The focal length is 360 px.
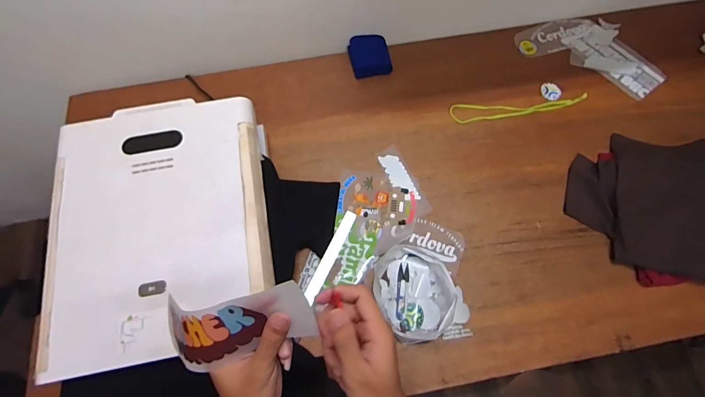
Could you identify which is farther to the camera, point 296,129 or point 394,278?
point 296,129

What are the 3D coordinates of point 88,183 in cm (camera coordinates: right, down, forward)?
(-51.8, -3.0, 70.5)

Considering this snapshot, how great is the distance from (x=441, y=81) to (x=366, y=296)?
2.730 feet

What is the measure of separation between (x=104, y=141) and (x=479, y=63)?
0.966 m

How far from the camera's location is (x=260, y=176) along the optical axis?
74.1 cm

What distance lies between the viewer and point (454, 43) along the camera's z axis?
1074mm

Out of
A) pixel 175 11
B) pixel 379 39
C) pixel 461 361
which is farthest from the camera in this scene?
pixel 379 39

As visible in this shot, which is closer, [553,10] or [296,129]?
[296,129]

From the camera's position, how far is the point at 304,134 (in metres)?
0.950

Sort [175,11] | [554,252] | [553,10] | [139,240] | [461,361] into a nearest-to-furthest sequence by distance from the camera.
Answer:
[139,240]
[461,361]
[554,252]
[175,11]
[553,10]

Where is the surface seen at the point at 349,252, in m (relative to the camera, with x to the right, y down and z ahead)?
(-0.006, 0.126, 0.833)

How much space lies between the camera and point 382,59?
1013 millimetres

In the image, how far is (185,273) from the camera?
657mm

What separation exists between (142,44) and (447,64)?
829 mm

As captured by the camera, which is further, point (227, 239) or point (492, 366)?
point (492, 366)

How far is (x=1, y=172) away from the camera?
1.627 m

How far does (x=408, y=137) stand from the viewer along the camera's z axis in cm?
95.6

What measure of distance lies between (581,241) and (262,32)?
970mm

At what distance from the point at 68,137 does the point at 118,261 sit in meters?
0.305

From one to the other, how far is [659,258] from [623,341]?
0.208m

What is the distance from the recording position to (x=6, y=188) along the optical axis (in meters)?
1.665

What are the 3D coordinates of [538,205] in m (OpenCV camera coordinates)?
(0.453, 0.017, 0.874)

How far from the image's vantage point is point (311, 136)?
948mm
